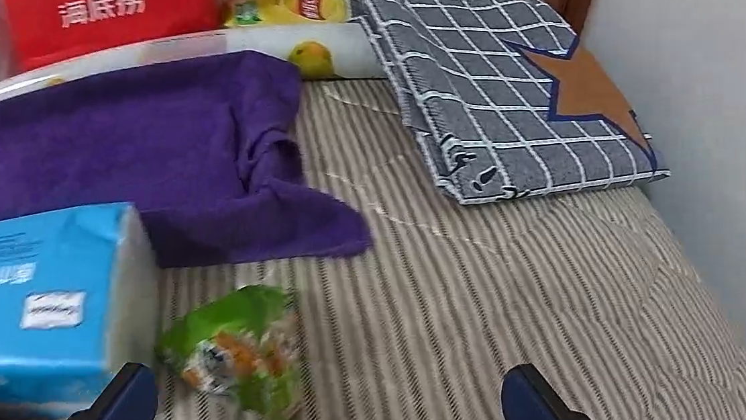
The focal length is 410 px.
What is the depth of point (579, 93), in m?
0.329
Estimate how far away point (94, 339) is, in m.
0.124
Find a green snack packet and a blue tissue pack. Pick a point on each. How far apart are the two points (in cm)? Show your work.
Green snack packet: at (238, 347), depth ≈ 13.4 cm
Blue tissue pack: at (15, 317), depth ≈ 12.2 cm
Difference across the image ≈ 8.9 cm
Depth difference = 13.4 - 12.2 = 1.2 cm
Straight-line distance = sqrt(difference across the image^2 + depth difference^2) = sqrt(8.9^2 + 1.2^2) = 9.0 cm
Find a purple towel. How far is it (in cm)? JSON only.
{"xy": [190, 141], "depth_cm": 28.8}
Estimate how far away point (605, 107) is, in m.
0.319
